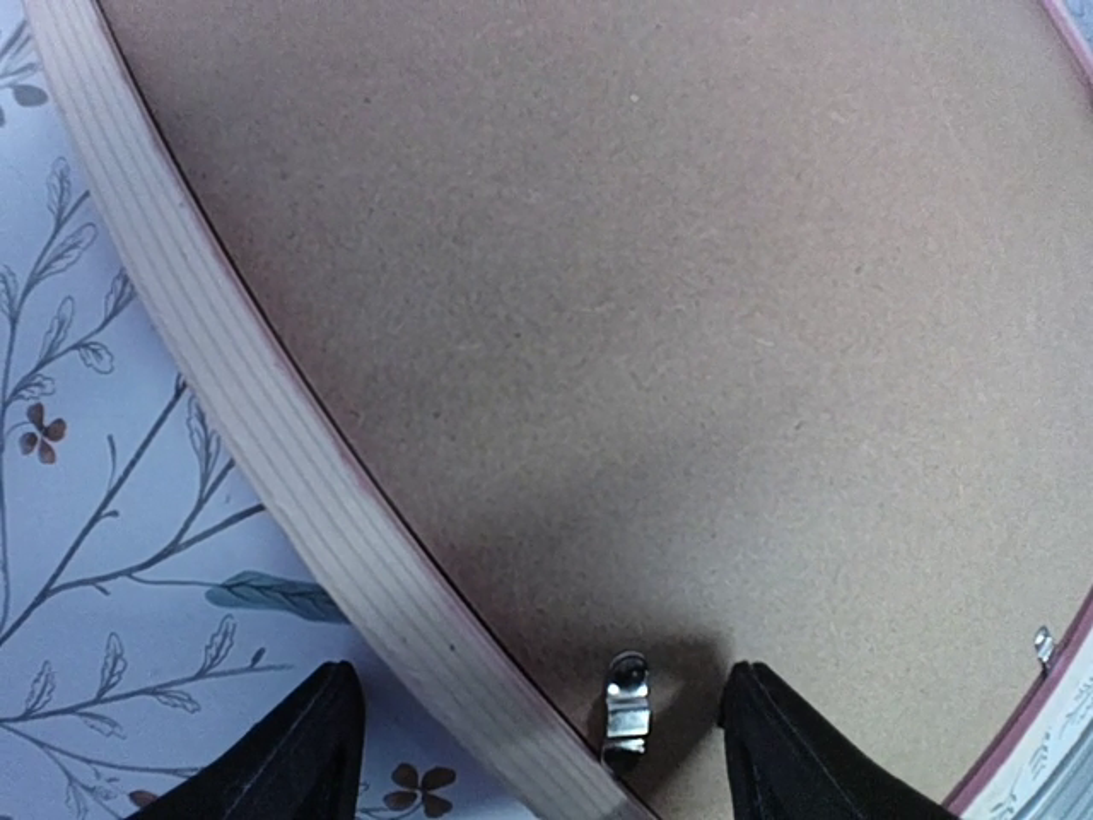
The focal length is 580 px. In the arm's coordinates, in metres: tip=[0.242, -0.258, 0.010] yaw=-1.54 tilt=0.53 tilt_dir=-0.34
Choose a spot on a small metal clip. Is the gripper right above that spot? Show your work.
Small metal clip: pixel (627, 673)
Spot straight below the gripper: (543, 696)
Gap right in the image ≈ 0.015 m
Gap up in the image ≈ 0.004 m
Image right, in the arm's axes = (cos(yaw), sin(yaw)) = (cos(-1.54), sin(-1.54)) = (0.031, -1.000)
Image up, in the arm's axes = (-sin(yaw), cos(yaw)) = (1.000, 0.031)
Move = gap right * image right + gap up * image up = 0.015 * (0.031, -1.000) + 0.004 * (1.000, 0.031) = (0.004, -0.015) m
Goal = tip + move = (0.242, -0.258) + (0.004, -0.015) = (0.246, -0.273) m
Distance to move = sqrt(0.004^2 + (-0.015)^2) = 0.016 m
Lined up (within 0.02 m)? 0.016 < 0.02, so yes
